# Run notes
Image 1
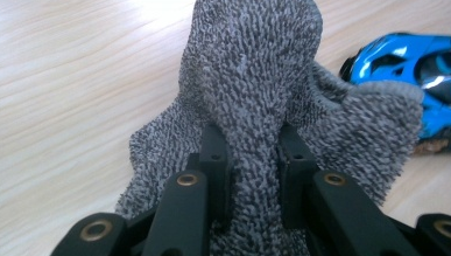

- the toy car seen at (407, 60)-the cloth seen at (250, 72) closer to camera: The cloth.
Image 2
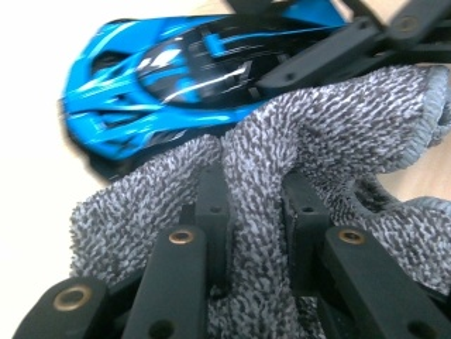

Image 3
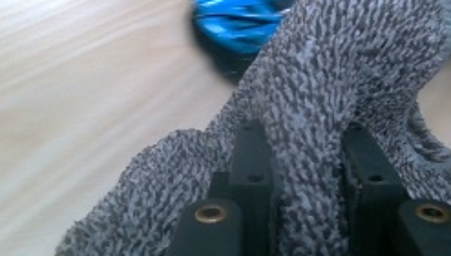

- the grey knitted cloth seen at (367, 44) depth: 83 mm.
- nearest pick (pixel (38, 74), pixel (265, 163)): Pixel (265, 163).
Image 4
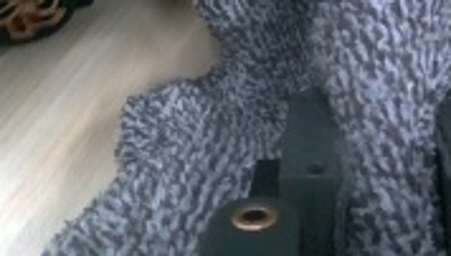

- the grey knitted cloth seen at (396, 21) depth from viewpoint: 78 mm.
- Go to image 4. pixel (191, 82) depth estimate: 126 mm.
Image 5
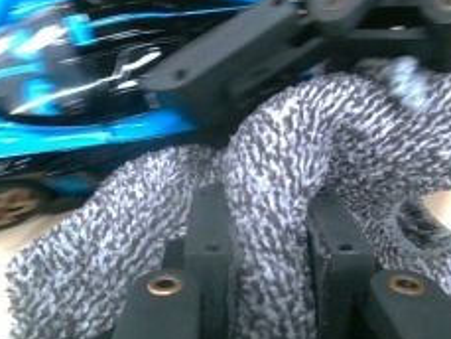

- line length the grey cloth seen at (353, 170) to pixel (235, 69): 36 mm.
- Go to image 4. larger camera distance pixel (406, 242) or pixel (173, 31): Pixel (173, 31).
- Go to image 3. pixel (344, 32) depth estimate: 84 mm.
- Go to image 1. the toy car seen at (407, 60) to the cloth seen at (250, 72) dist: 108 mm.
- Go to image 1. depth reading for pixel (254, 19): 87 mm.
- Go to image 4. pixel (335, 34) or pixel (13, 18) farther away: Pixel (13, 18).
